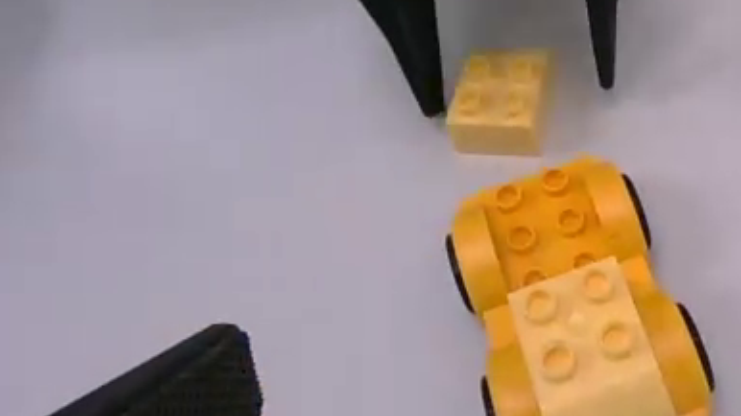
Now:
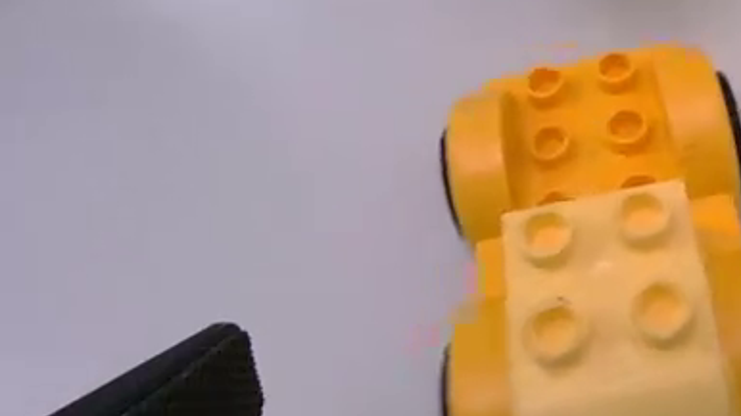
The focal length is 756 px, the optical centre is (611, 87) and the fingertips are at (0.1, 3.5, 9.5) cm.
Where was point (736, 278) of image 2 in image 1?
[653, 310]
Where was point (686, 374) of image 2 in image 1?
[636, 373]
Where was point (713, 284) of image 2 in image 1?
[642, 317]
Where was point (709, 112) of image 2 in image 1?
[621, 203]
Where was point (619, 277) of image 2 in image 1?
[587, 322]
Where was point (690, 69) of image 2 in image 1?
[604, 176]
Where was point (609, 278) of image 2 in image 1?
[582, 324]
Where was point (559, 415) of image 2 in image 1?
[567, 408]
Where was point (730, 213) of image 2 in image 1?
[644, 268]
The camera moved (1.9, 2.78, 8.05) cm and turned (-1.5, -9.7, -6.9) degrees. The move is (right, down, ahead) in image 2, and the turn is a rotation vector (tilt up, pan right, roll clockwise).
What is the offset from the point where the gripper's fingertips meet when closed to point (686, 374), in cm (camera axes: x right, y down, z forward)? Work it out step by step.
In image 1: (636, 373)
Lens distortion: small
Corrected for the turn = (636, 373) rotated by (1.5, 9.7, 6.9) degrees = (731, 364)
Parallax in x = 731 - 686 = 45 px
Pixels from centre = 731 - 611 = 120 px
Depth = (focal length * move right - pixels from centre * move ahead) / parallax = (756 * 1.9 - 120 * 8.05) / 45 = (1436.4 - 966) / 45 = 470.4 / 45 = 10.5 cm
Right of the camera = (x - centre x) * depth / focal length = (686 - 611) * 10.5 / 756 = 1.0 cm
Down from the camera = (y - centre y) * depth / focal length = (374 - 87) * 10.5 / 756 = 4.0 cm
From the fingertips = (right, down, depth) - fingertips = (1.0, 4.0, 10.5) - (0.1, 3.5, 9.5) = (0.9, 0.5, 1.0) cm
If I closed now, would that point be between the fingertips? maybe
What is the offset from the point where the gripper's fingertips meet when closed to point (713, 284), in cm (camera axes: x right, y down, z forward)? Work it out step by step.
In image 1: (642, 317)
Lens distortion: small
Corrected for the turn = (642, 317) rotated by (1.5, 9.7, 6.9) degrees = (744, 309)
Parallax in x = 744 - 713 = 31 px
Pixels from centre = 744 - 611 = 133 px
Depth = (focal length * move right - pixels from centre * move ahead) / parallax = (756 * 1.9 - 133 * 8.05) / 31 = (1436.4 - 1070.65) / 31 = 365.75 / 31 = 11.8 cm
Right of the camera = (x - centre x) * depth / focal length = (713 - 611) * 11.8 / 756 = 1.6 cm
Down from the camera = (y - centre y) * depth / focal length = (284 - 87) * 11.8 / 756 = 3.1 cm
From the fingertips = (right, down, depth) - fingertips = (1.6, 3.1, 11.8) - (0.1, 3.5, 9.5) = (1.5, -0.4, 2.3) cm
If I closed now, would that point be between the fingertips? no
